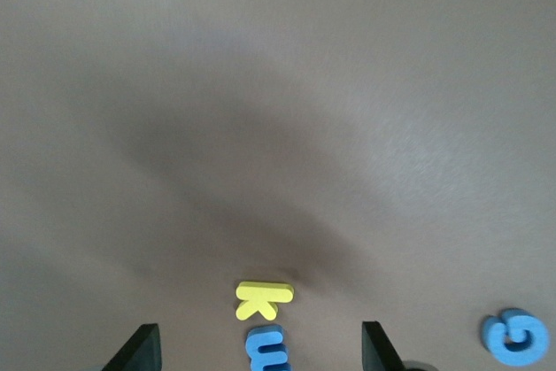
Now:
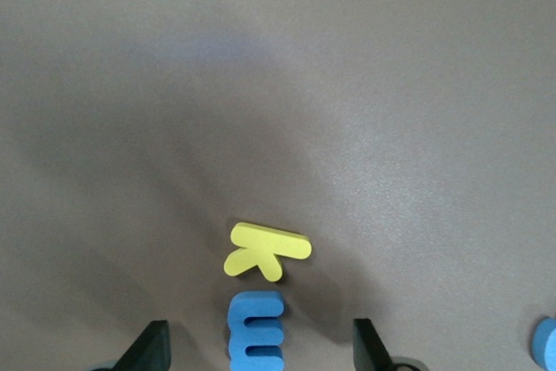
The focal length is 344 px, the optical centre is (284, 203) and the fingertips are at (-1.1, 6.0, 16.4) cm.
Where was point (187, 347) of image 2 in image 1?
out of view
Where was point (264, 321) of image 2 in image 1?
[272, 347]
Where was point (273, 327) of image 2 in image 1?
[279, 351]
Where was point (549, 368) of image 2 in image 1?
[495, 355]
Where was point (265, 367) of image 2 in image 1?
out of view
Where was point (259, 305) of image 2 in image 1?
[266, 337]
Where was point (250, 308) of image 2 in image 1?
[261, 340]
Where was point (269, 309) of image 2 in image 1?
[273, 339]
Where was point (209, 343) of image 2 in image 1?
[237, 368]
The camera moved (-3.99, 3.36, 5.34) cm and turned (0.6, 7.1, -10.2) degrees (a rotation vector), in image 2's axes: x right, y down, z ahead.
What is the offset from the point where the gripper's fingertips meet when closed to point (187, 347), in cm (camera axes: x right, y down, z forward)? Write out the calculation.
In image 1: out of view, so can't triangulate
Depth by eye ≈ 15.6 cm
Right of the camera = (x - centre x) * depth / focal length = (187 - 284) * 15.6 / 344 = -4.4 cm
Down from the camera = (y - centre y) * depth / focal length = (347 - 203) * 15.6 / 344 = 6.5 cm
Offset = (right, down, depth) - fingertips = (-4.4, 6.5, 15.6) - (-1.1, 6.0, 16.4) = (-3.3, 0.5, -0.8) cm
Is that point where the fingertips would close? maybe
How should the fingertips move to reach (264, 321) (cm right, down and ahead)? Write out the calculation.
In image 1: (272, 347)
Lens distortion: small
Without the rotation = (272, 347) rotated by (-0.6, -7.1, 10.2) degrees = (203, 345)
Shift in x = 203 - 264 = -61 px
Pixels from centre = 203 - 284 = -81 px
Depth = (focal length * move right - pixels from centre * move ahead) / shift = (344 * (-3.99) - (-81) * 5.34) / (-61) = (-1372.56 - (-432.54)) / (-61) = -940.02 / (-61) = 15.4 cm
Right of the camera = (x - centre x) * depth / focal length = (264 - 284) * 15.4 / 344 = -0.9 cm
Down from the camera = (y - centre y) * depth / focal length = (321 - 203) * 15.4 / 344 = 5.3 cm
Offset = (right, down, depth) - fingertips = (-0.9, 5.3, 15.4) - (-1.1, 6.0, 16.4) = (0.2, -0.7, -1.0) cm
Is that point where the fingertips would close? yes
